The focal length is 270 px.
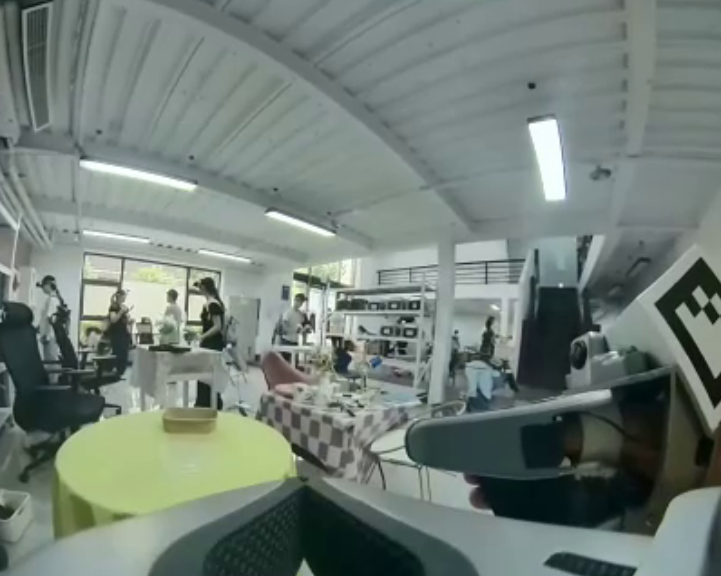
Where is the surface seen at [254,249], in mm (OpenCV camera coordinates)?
(-2149, -869, 5460)

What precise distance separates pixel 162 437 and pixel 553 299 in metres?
7.787

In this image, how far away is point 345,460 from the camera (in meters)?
1.049

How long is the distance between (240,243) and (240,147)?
9.403ft

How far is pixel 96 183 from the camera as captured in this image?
9.130 feet

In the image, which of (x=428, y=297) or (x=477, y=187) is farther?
(x=428, y=297)

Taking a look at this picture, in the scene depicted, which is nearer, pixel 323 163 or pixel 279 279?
pixel 323 163

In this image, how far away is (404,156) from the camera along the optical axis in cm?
277.1

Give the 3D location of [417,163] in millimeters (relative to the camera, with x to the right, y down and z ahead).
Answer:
(627, -1329, 2970)

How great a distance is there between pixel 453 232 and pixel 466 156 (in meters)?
1.930

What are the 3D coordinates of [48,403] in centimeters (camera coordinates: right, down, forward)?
(-178.2, 56.5, 84.7)

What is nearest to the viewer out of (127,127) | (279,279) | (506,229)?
(127,127)

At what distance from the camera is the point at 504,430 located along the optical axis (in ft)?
0.384

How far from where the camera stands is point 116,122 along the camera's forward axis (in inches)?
75.34

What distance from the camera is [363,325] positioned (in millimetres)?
5105

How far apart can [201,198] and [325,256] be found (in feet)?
8.757

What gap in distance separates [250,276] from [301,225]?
2.520 meters

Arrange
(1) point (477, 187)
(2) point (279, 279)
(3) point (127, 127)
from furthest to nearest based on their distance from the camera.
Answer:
(2) point (279, 279) → (1) point (477, 187) → (3) point (127, 127)

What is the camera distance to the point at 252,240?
17.832 feet

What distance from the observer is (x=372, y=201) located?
4047 millimetres

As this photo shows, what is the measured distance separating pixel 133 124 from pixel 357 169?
96.35 inches

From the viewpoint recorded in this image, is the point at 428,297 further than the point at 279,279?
No

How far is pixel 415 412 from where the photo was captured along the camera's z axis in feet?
5.326
